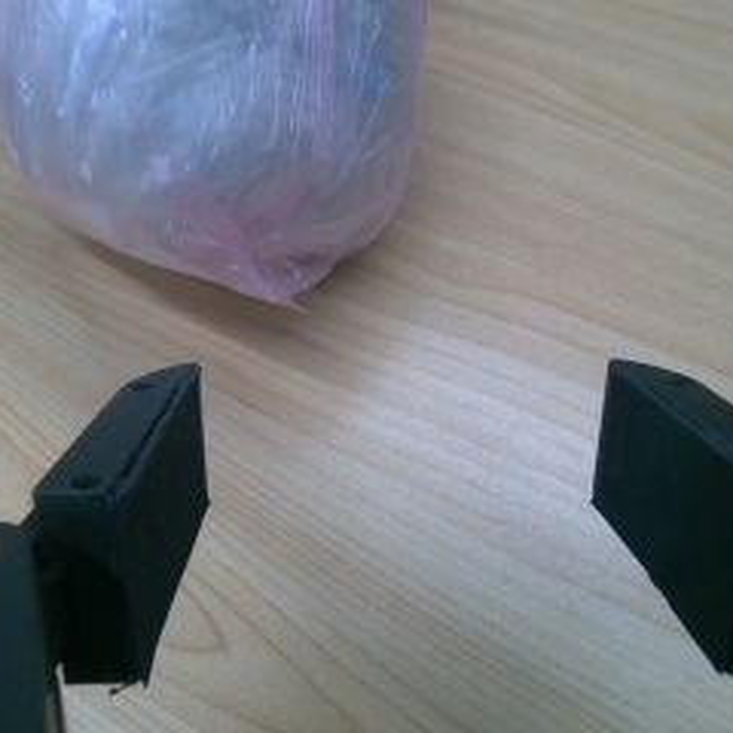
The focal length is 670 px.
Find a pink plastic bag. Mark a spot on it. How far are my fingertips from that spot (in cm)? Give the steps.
Where the fingertips would meet: at (399, 417), depth ≈ 11.2 cm
Pink plastic bag: at (203, 120), depth ≈ 14.9 cm
Ahead = object depth − fingertip depth = 14.9 − 11.2 = 3.7 cm
Right of the fingertips ≈ -4.1 cm
Down from the fingertips ≈ -6.4 cm
Straight-line distance = √(ahead² + right² + down²) = √(3.7² + (-4.1)² + (-6.4)²) = 8.5 cm
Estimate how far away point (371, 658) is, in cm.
14.9
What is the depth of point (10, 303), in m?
0.208
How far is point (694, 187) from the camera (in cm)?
22.4
